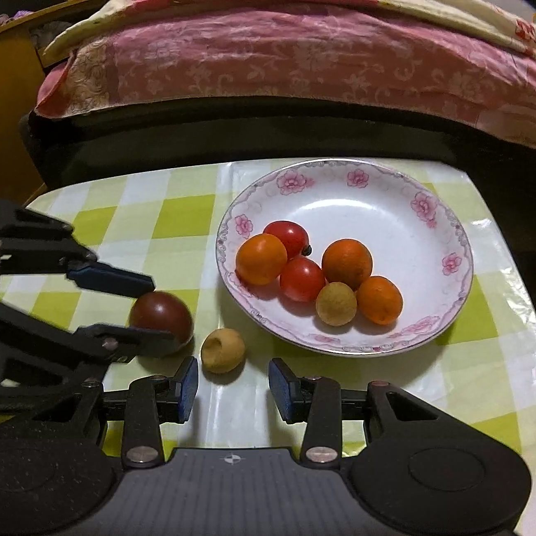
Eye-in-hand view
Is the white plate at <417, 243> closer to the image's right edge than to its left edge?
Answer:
yes
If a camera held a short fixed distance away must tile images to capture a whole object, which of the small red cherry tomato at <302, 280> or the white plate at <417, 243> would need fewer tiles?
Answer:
the small red cherry tomato
